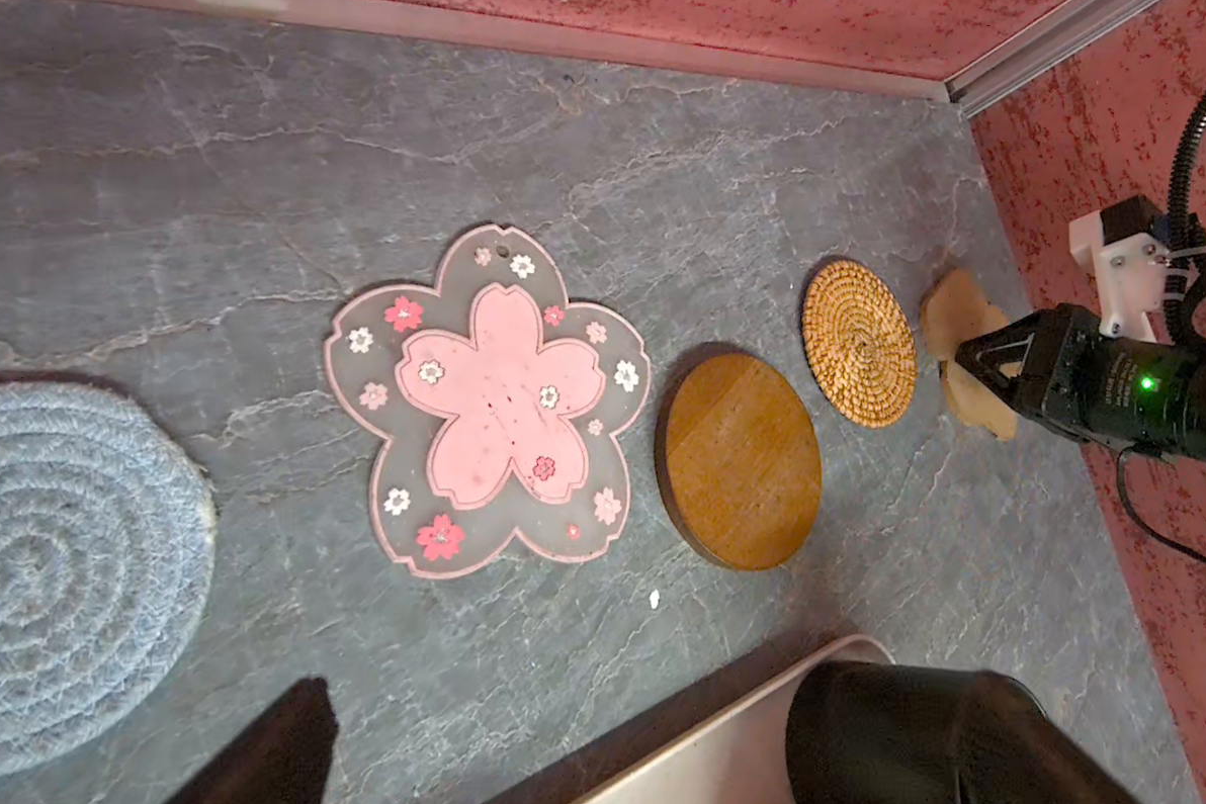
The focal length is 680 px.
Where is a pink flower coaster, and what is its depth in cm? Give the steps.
Position in the image: (494, 377)
Edge pixels: (451, 247), (546, 556)
Size in the image = √((546 - 451)² + (556 - 247)²) = 323 px
Actual size ≈ 14.0 cm
Distance from the camera = focal length · actual size / size in the image = 680 · 14.0 / 323 = 29.5 cm
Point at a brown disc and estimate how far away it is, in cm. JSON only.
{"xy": [737, 449], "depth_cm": 36.9}
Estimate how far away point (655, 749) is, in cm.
31.1
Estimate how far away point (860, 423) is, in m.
0.44
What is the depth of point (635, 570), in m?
0.33
